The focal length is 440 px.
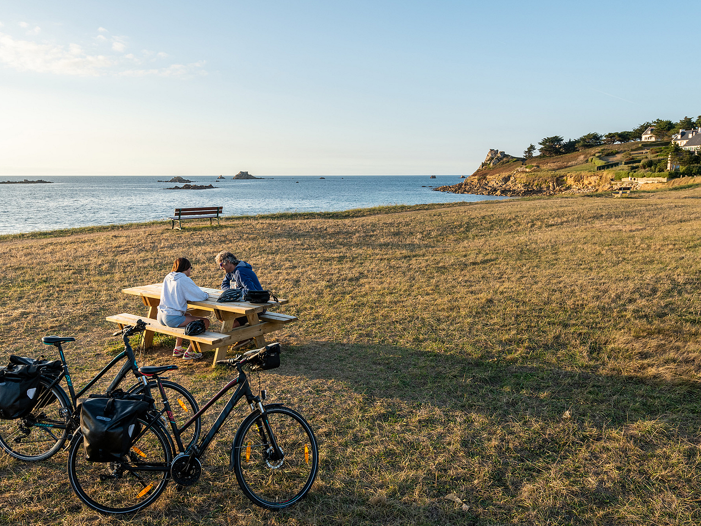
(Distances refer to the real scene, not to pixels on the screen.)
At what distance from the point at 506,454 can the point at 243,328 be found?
360 centimetres

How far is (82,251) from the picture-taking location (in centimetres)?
1461

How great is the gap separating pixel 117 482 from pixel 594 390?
4906 mm

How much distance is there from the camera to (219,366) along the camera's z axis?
5.83 meters

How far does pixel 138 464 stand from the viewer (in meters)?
3.13

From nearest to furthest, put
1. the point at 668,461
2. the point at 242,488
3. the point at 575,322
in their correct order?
1. the point at 242,488
2. the point at 668,461
3. the point at 575,322

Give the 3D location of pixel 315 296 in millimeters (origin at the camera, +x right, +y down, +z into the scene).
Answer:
(-739, 710, 9224)

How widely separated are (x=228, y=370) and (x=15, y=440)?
238 centimetres

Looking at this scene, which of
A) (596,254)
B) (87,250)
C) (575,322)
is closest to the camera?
(575,322)

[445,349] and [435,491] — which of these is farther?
[445,349]

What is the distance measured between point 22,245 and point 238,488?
58.4 feet

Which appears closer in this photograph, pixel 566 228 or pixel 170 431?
pixel 170 431

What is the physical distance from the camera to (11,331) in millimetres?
7293

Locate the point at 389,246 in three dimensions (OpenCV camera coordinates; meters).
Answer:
(1.38, -0.59, 15.60)

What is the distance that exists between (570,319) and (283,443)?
18.1 ft

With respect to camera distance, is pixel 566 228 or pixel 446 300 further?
pixel 566 228

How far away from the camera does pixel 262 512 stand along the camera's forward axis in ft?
10.7

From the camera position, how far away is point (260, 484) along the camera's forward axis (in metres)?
3.52

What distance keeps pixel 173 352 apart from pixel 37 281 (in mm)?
6712

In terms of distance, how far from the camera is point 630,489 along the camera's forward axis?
347 centimetres

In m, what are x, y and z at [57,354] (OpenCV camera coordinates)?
(-4.29, 1.34, 6.38)

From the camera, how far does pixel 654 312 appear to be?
7.35 m

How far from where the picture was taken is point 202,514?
3.24m
